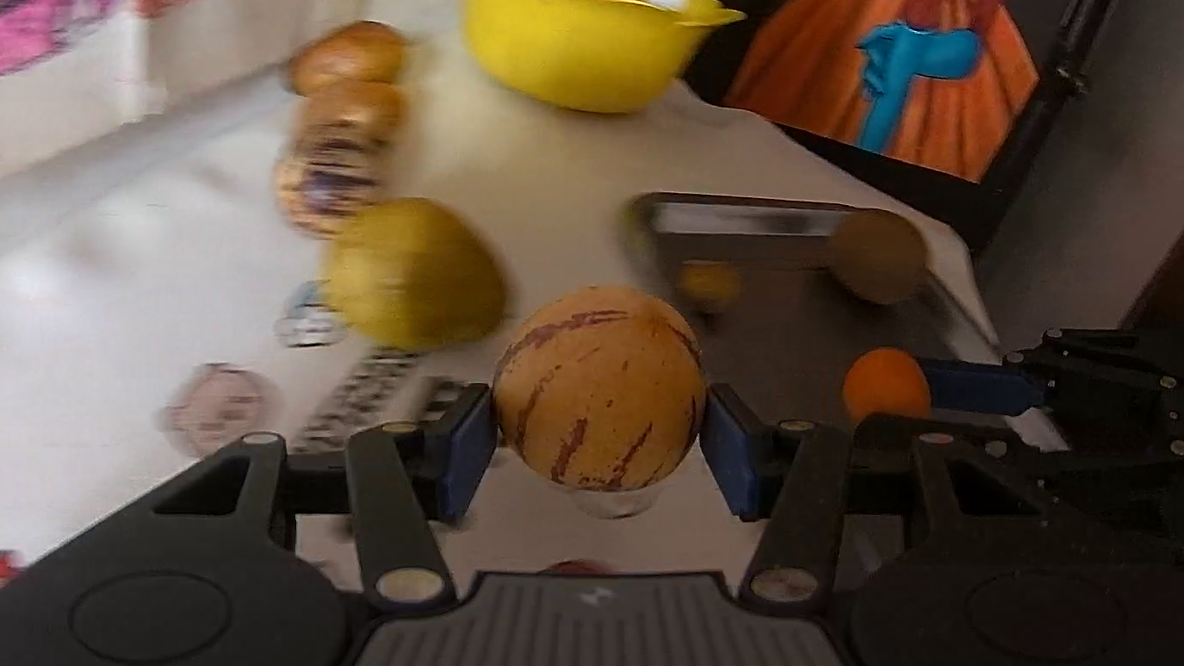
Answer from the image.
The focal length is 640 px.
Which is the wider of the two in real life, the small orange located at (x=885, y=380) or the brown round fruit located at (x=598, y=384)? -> The brown round fruit
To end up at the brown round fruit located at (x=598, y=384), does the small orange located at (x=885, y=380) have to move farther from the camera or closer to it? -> Closer
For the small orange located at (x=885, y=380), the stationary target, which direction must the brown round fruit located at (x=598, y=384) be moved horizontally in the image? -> Right
